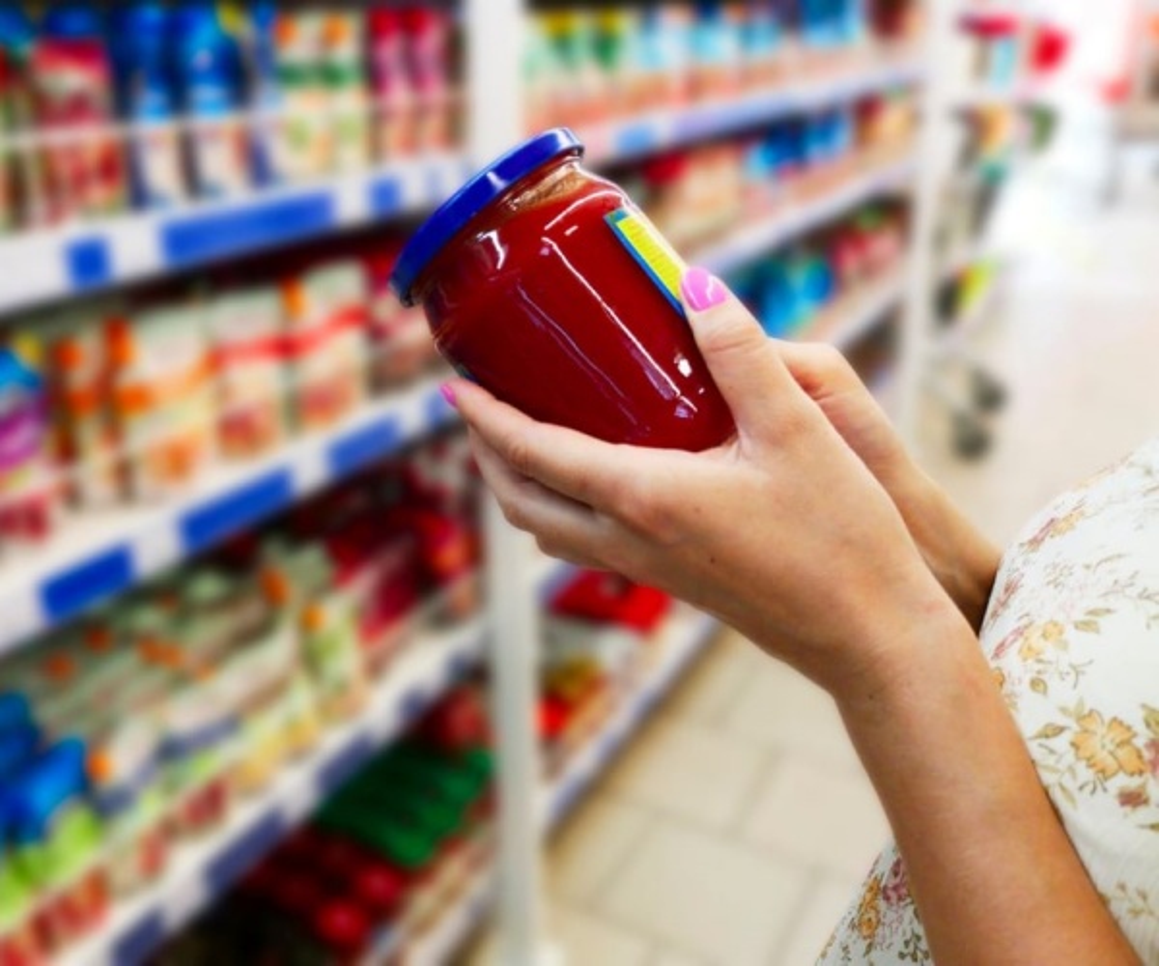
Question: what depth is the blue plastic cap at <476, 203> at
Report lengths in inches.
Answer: Roughly 20.4 inches.

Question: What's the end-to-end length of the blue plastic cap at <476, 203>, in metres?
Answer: Roughly 0.068 metres.

